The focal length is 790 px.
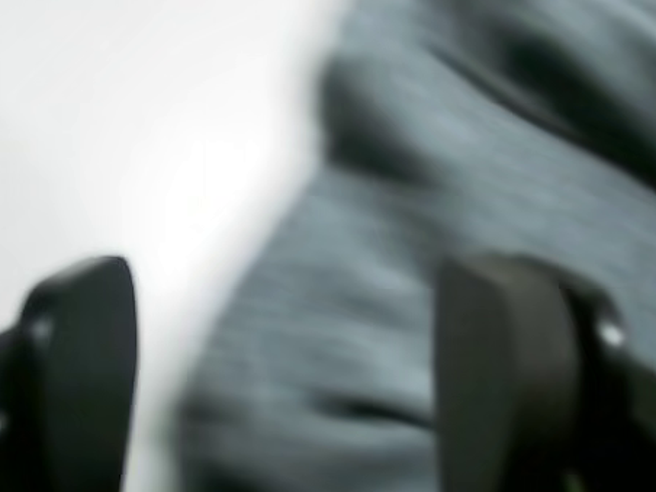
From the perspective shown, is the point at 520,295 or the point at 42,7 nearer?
the point at 520,295

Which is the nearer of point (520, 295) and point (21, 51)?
point (520, 295)

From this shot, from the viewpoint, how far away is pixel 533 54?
25.2 centimetres

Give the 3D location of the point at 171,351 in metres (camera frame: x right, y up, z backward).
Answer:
(-0.037, -0.025, -0.184)

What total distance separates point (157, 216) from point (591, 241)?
12.5 centimetres

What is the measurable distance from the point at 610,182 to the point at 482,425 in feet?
0.578

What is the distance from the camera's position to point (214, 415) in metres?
0.179

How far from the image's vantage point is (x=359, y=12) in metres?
0.243

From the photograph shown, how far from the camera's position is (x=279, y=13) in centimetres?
23.6

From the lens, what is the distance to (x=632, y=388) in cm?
8.5

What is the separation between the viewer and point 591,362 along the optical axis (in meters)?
0.084

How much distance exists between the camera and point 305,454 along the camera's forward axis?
6.97 inches

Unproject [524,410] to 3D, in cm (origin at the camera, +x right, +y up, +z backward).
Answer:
(2.1, -1.7, -8.2)

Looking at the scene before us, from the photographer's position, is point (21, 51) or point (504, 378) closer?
point (504, 378)

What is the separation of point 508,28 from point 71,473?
0.208 meters

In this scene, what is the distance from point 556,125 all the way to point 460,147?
0.038 metres

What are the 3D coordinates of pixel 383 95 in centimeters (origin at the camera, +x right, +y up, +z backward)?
(1.5, 4.2, -23.3)

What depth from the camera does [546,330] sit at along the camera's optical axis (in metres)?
0.085

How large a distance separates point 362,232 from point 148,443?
7.9cm

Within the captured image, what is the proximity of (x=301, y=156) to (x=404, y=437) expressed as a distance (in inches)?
3.16

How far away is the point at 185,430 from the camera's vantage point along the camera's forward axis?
6.96 inches
